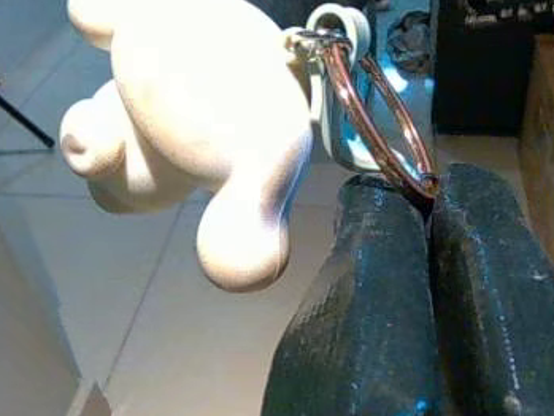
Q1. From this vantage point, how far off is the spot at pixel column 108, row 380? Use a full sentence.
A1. The camera sees the spot at pixel column 108, row 380 at a depth of 105.0cm.

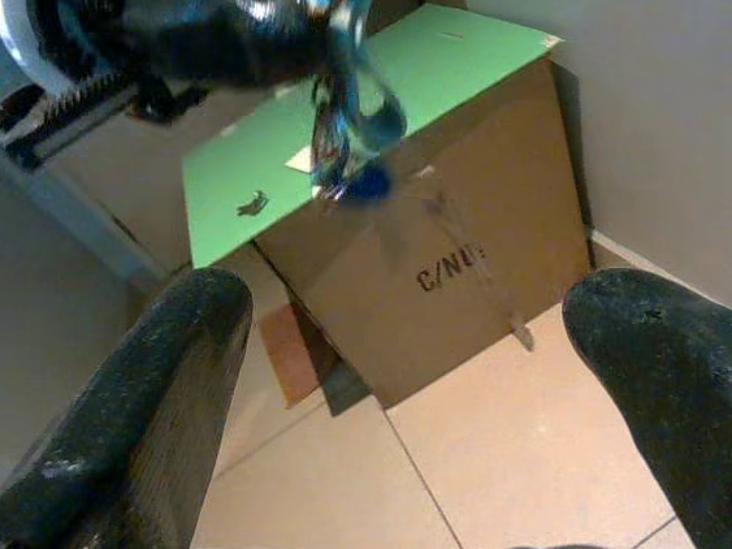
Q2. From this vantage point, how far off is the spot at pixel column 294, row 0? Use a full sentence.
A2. The camera sees the spot at pixel column 294, row 0 at a depth of 12.5cm.

